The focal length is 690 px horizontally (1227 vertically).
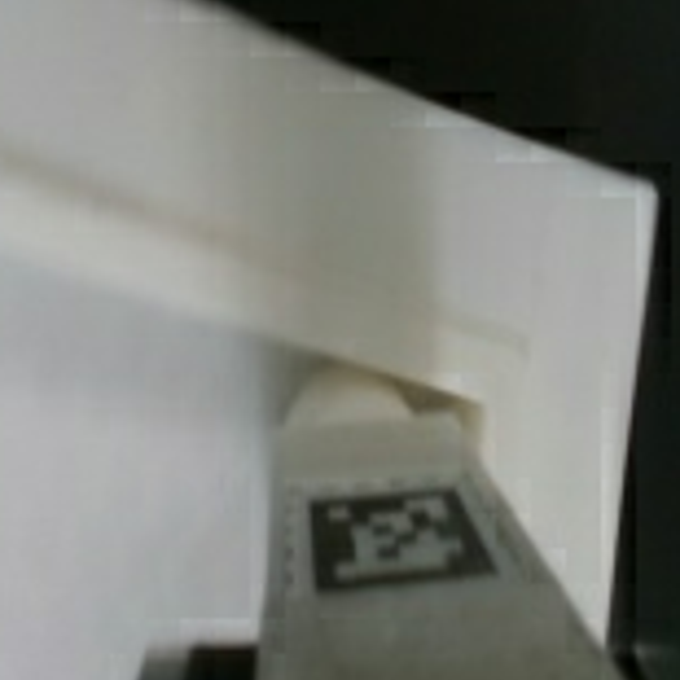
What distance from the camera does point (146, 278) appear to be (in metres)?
0.119

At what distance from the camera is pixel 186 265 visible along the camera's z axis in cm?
11.9

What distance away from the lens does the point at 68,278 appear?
142 mm

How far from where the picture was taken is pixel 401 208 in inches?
4.77

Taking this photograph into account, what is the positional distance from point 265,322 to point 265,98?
0.022 meters

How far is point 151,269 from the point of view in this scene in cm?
11.9

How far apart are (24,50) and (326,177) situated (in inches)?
1.98

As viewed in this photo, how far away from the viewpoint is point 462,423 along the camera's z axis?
0.411ft

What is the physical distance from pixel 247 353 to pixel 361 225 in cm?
3.7

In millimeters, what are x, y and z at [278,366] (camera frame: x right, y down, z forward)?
(-13, 3, 147)

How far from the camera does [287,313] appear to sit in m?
0.121

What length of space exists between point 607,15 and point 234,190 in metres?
0.086

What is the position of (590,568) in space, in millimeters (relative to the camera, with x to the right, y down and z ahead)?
(47, 24, 129)

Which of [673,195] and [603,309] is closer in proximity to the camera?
[603,309]

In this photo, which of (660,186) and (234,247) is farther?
(660,186)

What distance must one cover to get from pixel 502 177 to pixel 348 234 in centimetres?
2.8

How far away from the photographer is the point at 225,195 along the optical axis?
11.9 cm

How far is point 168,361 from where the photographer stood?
0.145 metres

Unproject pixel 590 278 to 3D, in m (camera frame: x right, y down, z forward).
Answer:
(0.045, -0.006, 0.125)

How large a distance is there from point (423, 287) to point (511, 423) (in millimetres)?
22

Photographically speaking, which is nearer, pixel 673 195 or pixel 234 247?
pixel 234 247
